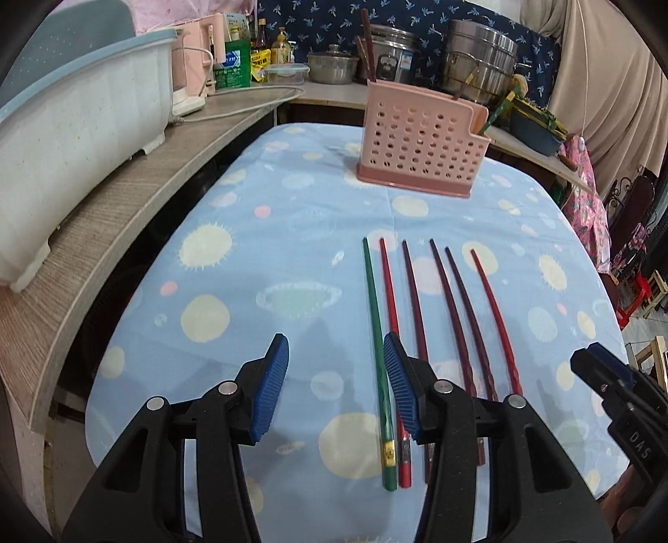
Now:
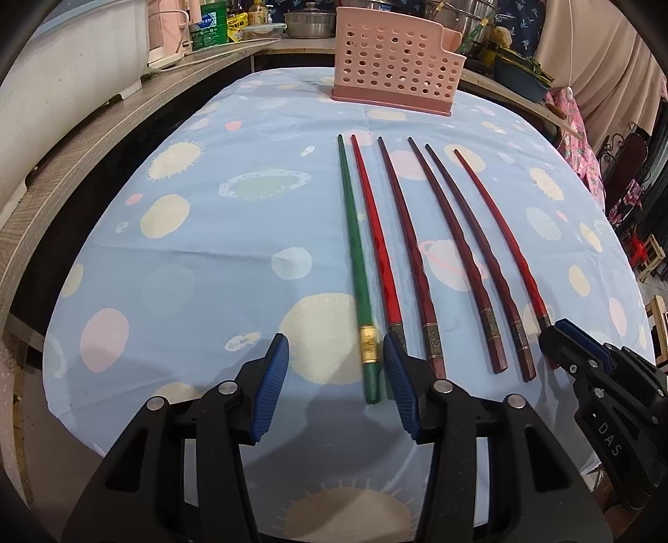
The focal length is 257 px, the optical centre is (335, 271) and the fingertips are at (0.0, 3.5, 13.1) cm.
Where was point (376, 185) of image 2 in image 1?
[399, 302]
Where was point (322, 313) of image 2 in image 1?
[353, 429]
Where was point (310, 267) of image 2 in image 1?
[343, 390]
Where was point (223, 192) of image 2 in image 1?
[261, 302]
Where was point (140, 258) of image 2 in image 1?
[184, 361]
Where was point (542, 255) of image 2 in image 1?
[535, 359]
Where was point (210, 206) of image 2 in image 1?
[249, 318]
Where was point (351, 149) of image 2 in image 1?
[379, 256]
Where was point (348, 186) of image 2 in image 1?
[375, 305]
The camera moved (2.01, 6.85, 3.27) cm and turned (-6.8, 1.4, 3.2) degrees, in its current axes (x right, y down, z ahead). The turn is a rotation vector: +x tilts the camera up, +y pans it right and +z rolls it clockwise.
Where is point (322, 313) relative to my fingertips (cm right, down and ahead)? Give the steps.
Same point in image 1: (353, 429)
Lens distortion: too large to triangulate
Depth ≈ 13.6 cm
Right of the camera = (x - centre x) · depth / focal length = (322 - 335) · 13.6 / 257 = -0.7 cm
Down from the camera = (y - centre y) · depth / focal length = (313 - 271) · 13.6 / 257 = 2.2 cm
From the fingertips = (right, down, depth) - fingertips = (-0.7, 2.2, 13.6) - (0.0, 3.5, 13.1) = (-0.7, -1.3, 0.5) cm
Would the fingertips close on that exact spot? maybe
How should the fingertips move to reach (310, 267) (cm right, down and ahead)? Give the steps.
Same point in image 1: (343, 390)
Lens distortion: too large to triangulate
Depth ≈ 15.2 cm
Right of the camera = (x - centre x) · depth / focal length = (310 - 335) · 15.2 / 257 = -1.5 cm
Down from the camera = (y - centre y) · depth / focal length = (267 - 271) · 15.2 / 257 = -0.2 cm
From the fingertips = (right, down, depth) - fingertips = (-1.5, -0.2, 15.2) - (0.0, 3.5, 13.1) = (-1.5, -3.7, 2.1) cm
Would the fingertips close on that exact spot? no
